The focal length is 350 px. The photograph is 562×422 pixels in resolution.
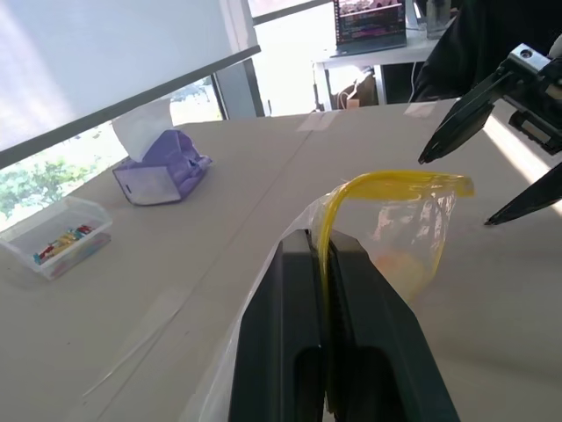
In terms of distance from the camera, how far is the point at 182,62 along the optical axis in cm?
102.0

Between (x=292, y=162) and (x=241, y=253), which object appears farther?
(x=292, y=162)

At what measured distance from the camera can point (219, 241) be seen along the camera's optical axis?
39.2cm

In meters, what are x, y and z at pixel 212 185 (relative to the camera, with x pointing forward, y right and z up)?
(0.521, -0.102, 0.042)

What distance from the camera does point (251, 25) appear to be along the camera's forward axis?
131.6 centimetres

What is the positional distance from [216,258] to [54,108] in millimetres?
624

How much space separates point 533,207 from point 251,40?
1.320 m

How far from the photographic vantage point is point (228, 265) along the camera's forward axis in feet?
1.146

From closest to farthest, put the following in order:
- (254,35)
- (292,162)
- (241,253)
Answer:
(241,253), (292,162), (254,35)

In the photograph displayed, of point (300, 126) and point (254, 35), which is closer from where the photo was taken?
point (300, 126)

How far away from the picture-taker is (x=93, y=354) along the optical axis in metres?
0.289

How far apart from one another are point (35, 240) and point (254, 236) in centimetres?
29.0

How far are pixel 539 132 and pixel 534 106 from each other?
1.8cm

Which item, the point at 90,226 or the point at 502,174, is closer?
the point at 502,174

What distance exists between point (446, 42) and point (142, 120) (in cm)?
75.8

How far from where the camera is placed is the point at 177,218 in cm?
45.8

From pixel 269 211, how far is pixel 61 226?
28.3cm

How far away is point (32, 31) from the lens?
0.692 meters

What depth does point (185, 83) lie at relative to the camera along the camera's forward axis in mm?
1033

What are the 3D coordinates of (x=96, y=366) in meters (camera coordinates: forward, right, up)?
(0.278, -0.149, -0.124)

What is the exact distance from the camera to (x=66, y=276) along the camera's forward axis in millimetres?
400

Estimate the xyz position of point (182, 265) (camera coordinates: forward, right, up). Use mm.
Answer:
(369, -104, -56)

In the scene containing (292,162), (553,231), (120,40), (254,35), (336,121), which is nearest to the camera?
(553,231)
